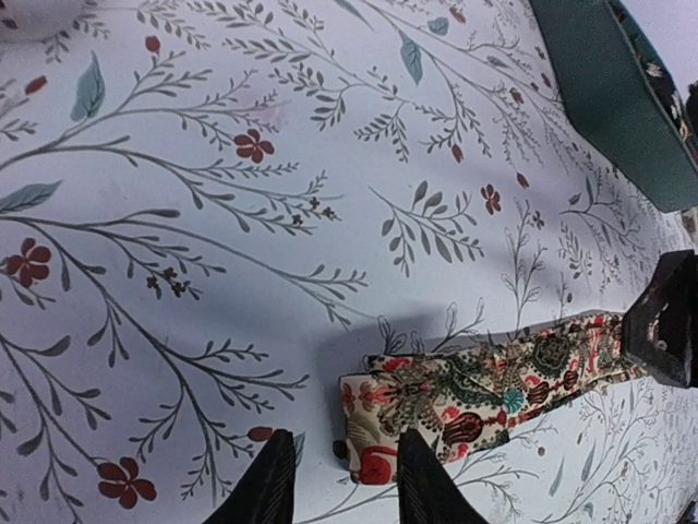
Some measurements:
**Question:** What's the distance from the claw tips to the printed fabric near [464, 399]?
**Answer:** Right now, the printed fabric near [464, 399] is 4.7 centimetres from the gripper tips.

